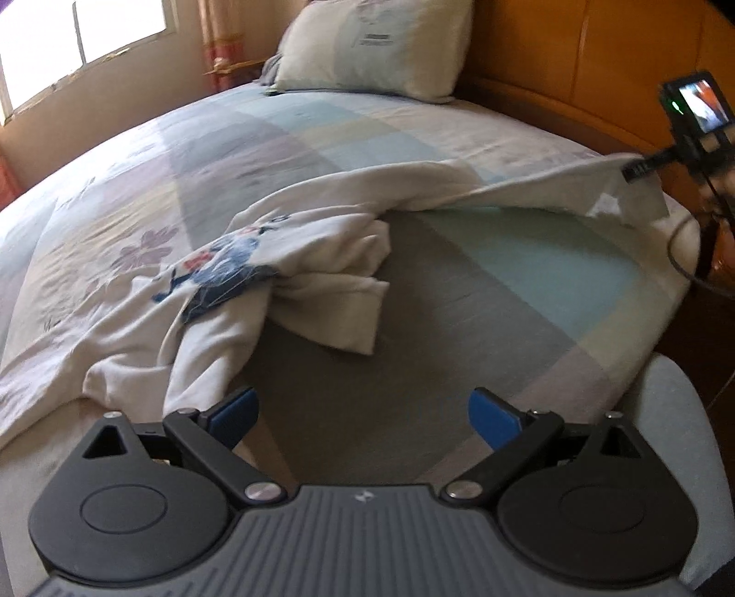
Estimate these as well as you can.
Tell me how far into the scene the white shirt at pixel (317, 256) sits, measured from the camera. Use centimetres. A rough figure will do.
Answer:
26 cm.
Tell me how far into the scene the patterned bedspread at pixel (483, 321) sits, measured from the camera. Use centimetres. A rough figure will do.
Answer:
29 cm.
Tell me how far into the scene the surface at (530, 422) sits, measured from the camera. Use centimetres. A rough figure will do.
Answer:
10 cm.
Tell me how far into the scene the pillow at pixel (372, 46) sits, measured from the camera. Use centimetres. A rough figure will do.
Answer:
70 cm.
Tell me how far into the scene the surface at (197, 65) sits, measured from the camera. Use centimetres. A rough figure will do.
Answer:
172 cm.
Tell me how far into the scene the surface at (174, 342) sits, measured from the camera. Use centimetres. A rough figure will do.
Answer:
23 cm.
